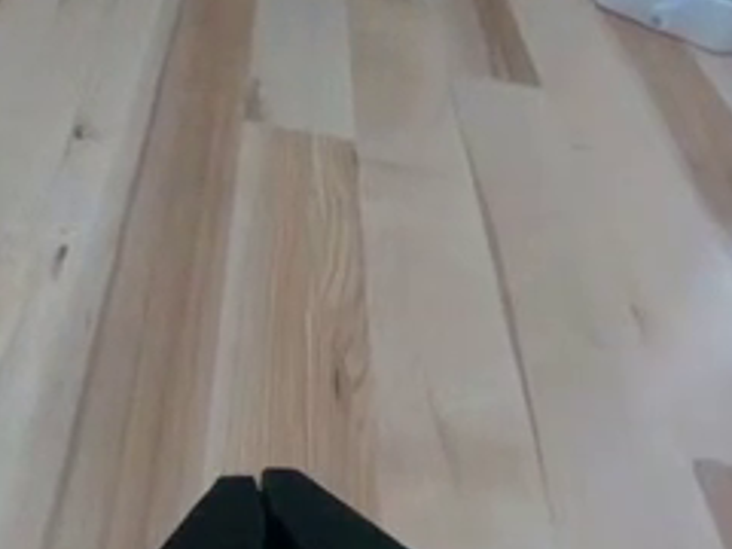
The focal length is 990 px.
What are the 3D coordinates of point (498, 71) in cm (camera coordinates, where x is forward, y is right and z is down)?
(47.4, 5.6, -9.1)

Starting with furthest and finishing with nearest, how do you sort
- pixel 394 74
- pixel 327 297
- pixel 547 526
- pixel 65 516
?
1. pixel 394 74
2. pixel 327 297
3. pixel 547 526
4. pixel 65 516

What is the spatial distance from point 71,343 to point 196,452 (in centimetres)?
5.0

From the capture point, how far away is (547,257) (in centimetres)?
35.4

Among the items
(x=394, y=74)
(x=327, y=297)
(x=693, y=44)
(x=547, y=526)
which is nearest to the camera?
(x=547, y=526)

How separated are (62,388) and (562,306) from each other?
0.17 metres

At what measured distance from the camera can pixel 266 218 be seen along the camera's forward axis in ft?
1.09

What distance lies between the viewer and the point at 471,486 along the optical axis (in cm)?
25.7

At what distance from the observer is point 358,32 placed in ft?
1.56

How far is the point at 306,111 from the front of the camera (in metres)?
0.40

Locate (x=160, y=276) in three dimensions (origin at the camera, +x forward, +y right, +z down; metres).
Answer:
(0.293, -0.062, 0.000)

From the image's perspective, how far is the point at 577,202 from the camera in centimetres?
39.2

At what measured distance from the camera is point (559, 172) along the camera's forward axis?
407mm

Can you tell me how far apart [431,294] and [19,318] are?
0.13 m

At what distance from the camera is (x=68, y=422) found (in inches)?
9.29

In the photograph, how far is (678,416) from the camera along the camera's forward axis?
0.30 meters

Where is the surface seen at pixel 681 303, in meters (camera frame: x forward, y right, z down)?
(0.351, 0.101, 0.010)

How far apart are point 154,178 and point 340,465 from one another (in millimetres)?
134

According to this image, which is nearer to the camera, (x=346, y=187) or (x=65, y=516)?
(x=65, y=516)

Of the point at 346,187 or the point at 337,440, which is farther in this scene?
the point at 346,187

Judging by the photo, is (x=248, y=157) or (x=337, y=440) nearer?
(x=337, y=440)

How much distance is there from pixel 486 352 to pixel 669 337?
0.07m

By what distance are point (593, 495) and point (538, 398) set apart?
0.04 m
